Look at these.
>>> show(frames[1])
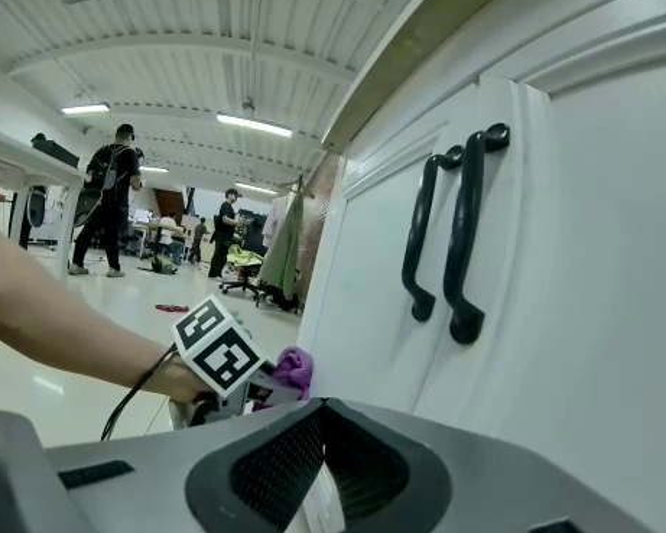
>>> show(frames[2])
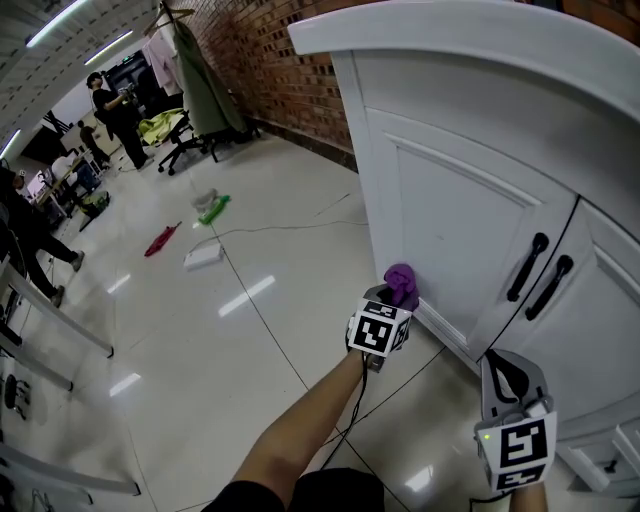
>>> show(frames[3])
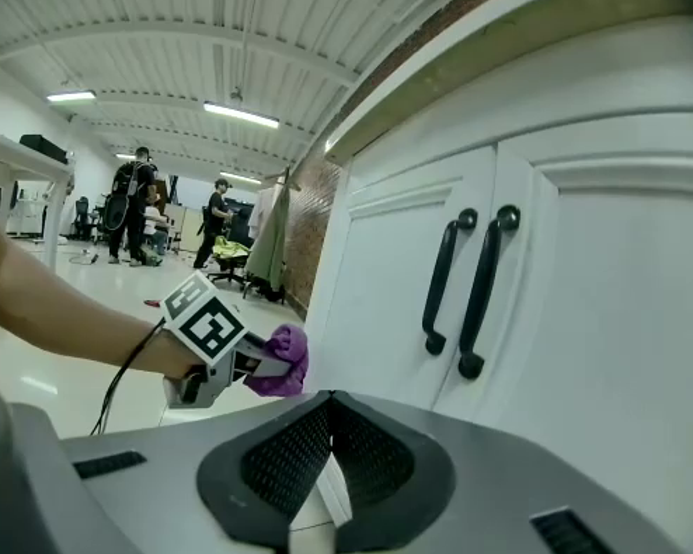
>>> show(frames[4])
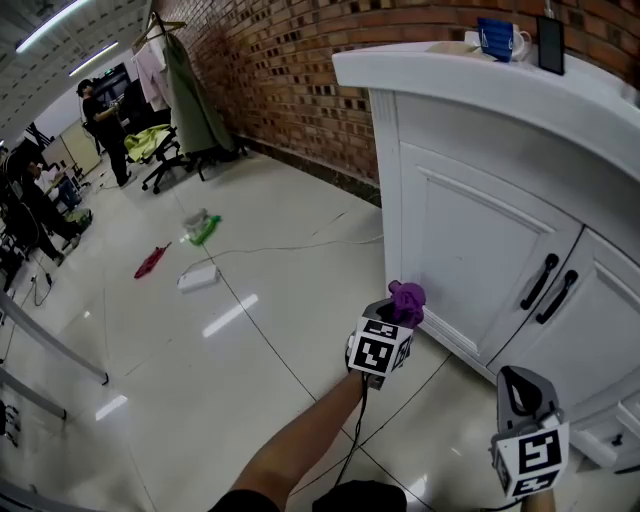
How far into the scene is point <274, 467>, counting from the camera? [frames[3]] Looking through the camera, point <274, 467> is about 5.7 cm away.
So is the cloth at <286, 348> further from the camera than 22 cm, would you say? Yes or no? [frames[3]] Yes
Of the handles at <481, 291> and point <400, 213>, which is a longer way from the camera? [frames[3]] Of the handles at <481, 291> and point <400, 213>, the more remote from the camera is point <400, 213>.
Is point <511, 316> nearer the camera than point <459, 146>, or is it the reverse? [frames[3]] Comparing point <511, 316> and point <459, 146>, the smaller distance from the camera belongs to point <511, 316>.
